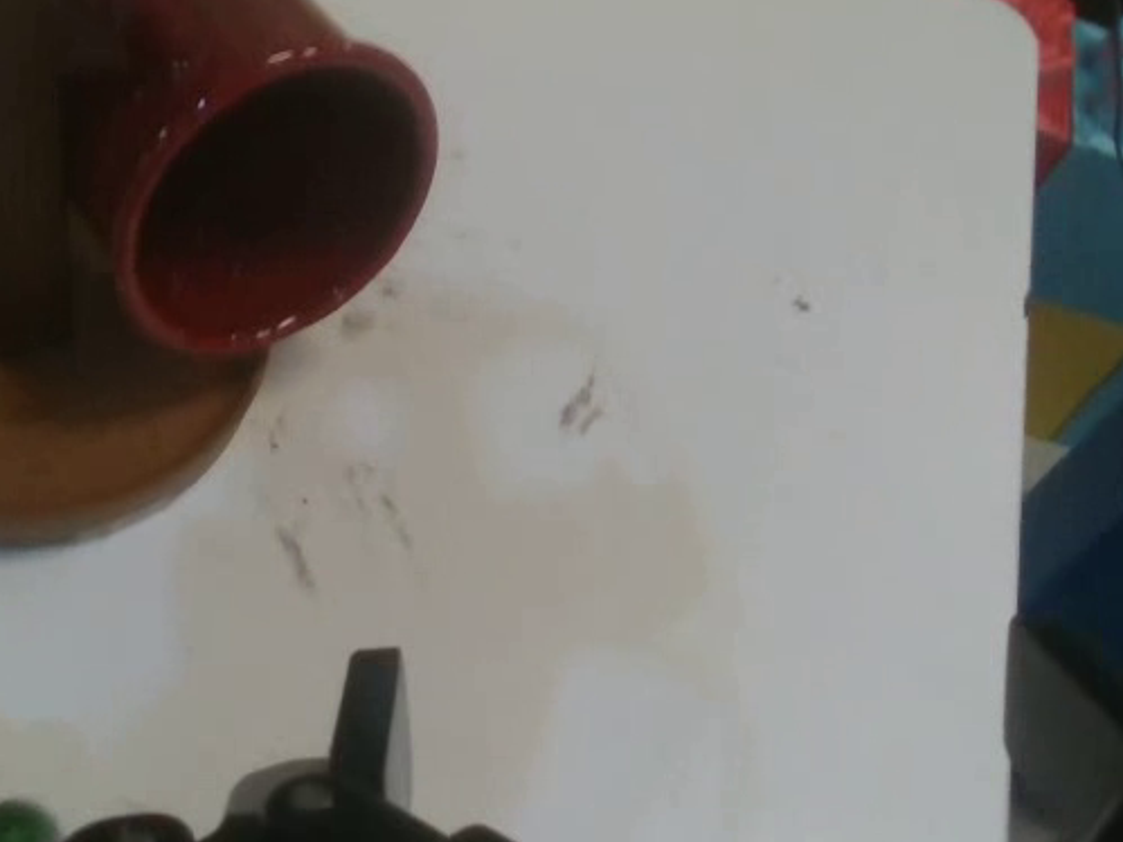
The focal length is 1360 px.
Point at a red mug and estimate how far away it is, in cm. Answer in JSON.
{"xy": [253, 149], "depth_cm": 42.8}
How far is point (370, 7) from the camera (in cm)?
55.7
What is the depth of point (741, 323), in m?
0.498
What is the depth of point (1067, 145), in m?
1.036
